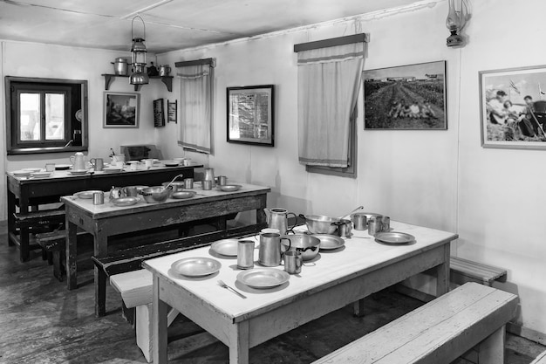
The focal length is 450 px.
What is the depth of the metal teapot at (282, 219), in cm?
313.1
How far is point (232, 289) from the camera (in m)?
2.381
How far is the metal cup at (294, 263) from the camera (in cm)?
258.4
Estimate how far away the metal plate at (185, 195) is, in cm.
472.7
